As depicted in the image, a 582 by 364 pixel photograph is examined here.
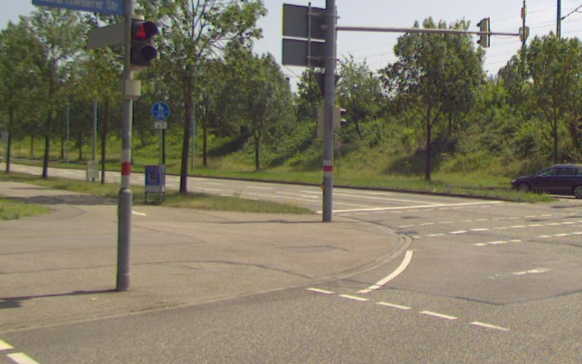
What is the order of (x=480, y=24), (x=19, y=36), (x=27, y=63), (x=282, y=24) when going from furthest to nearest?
(x=27, y=63)
(x=19, y=36)
(x=480, y=24)
(x=282, y=24)

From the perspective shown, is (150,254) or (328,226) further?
(328,226)

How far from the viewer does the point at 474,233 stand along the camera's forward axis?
16456 millimetres

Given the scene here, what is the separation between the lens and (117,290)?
9054 millimetres

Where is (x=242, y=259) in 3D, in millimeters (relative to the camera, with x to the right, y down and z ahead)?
(-738, 1181, 11969)

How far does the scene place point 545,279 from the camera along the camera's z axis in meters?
9.90

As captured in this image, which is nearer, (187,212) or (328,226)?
(328,226)

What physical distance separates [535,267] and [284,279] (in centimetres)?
394

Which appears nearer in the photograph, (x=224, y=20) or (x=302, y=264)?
(x=302, y=264)

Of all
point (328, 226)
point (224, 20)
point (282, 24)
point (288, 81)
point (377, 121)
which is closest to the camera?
point (328, 226)

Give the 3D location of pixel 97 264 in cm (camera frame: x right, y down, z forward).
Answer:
(-270, 111, 1079)

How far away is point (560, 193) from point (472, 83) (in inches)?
718

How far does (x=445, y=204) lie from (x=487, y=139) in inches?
1217

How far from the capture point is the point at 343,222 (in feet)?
63.5

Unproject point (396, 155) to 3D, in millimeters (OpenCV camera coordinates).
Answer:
(8994, -2161, 61461)

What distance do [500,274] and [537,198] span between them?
60.3 feet

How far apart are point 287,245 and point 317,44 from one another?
7952mm

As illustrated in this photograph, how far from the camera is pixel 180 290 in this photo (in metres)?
9.11

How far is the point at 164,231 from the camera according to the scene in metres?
15.0

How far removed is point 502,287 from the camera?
30.4 feet

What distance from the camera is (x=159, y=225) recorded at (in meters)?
16.3

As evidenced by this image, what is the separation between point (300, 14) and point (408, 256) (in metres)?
9.44

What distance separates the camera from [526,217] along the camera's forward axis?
66.6ft
